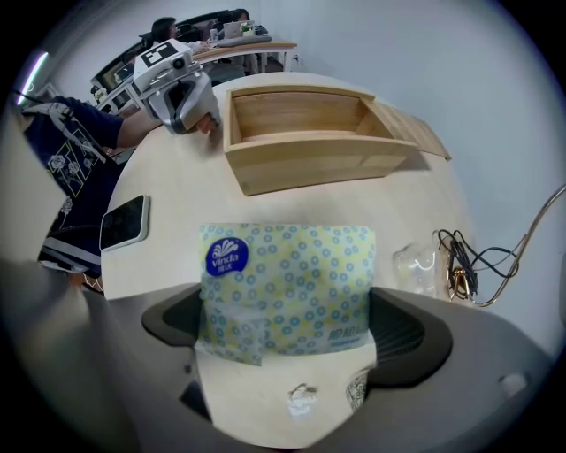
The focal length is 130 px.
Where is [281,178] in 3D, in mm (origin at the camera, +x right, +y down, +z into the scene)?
(-5, -51, 148)

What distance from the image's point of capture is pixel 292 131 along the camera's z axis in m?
0.203

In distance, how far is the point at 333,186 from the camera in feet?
0.611

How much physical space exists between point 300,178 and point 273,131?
0.112 metres

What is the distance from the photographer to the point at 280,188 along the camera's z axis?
0.556 ft

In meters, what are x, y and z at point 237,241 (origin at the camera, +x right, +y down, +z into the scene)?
(-0.031, 0.013, 0.083)

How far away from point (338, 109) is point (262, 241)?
234 millimetres

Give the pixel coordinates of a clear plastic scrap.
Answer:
[416,261]

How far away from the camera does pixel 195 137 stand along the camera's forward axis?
197 mm

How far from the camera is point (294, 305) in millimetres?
74

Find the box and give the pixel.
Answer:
(309, 133)

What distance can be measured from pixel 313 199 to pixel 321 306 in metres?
0.134

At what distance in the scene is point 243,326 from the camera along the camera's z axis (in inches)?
2.77

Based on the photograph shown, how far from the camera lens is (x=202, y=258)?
0.079 metres

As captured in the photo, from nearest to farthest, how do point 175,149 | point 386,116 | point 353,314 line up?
point 353,314 → point 386,116 → point 175,149

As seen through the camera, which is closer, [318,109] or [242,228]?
[242,228]

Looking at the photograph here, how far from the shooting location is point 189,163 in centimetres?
18.1

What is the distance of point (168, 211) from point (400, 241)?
1.167ft

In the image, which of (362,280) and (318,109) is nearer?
(362,280)

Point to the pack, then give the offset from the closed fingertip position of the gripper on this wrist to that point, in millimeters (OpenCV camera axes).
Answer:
[287,264], offset (8, -27, -26)
